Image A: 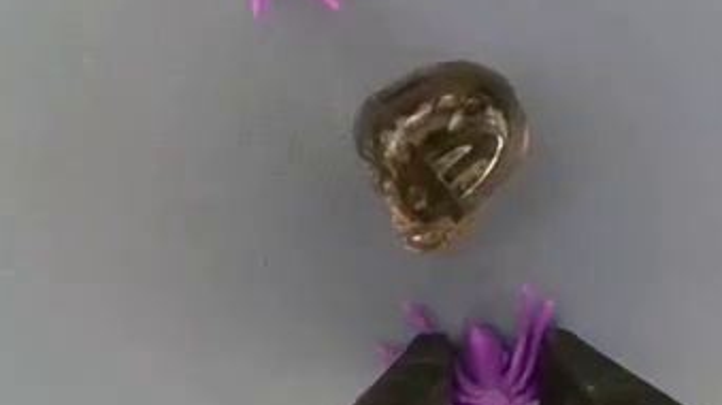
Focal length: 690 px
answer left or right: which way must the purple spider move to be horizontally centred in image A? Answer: left
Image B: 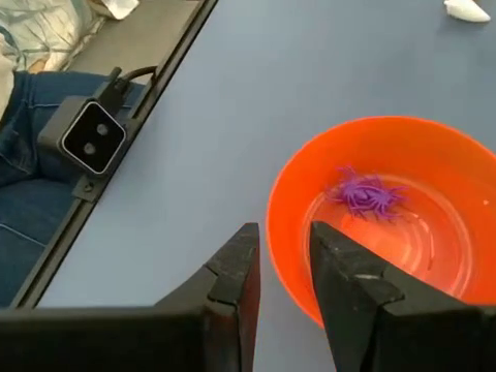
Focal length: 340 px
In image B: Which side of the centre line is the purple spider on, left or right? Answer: right
